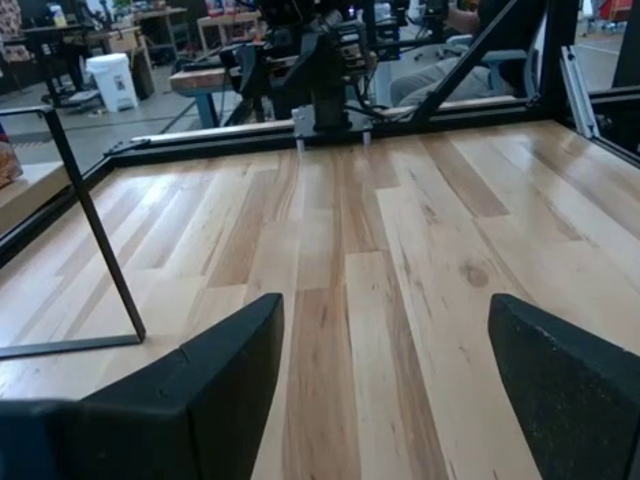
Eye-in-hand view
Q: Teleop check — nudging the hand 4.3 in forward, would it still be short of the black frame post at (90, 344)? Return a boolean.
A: True
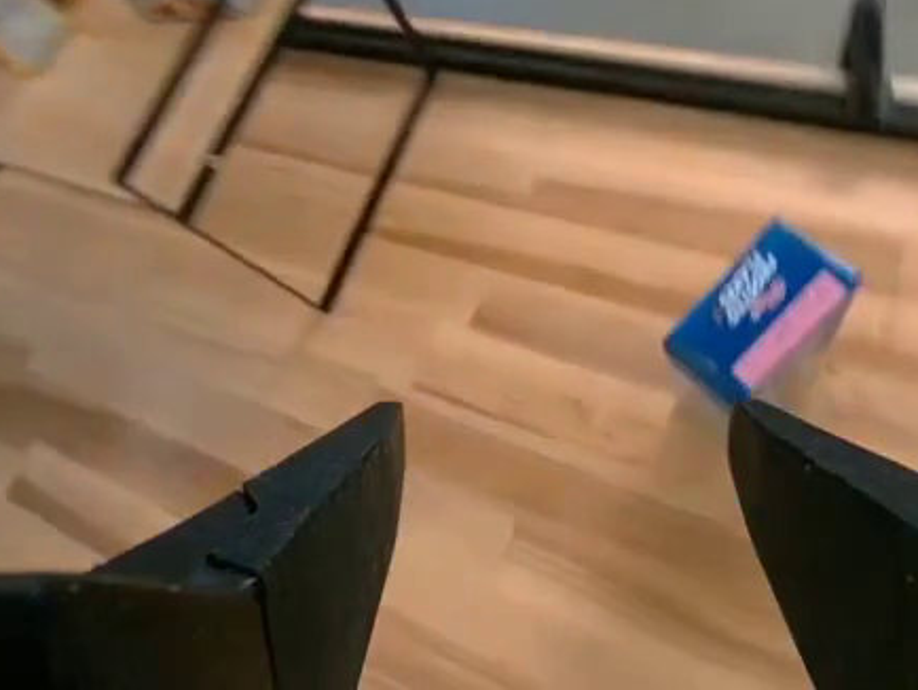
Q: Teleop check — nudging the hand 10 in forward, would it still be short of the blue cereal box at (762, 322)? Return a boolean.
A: False
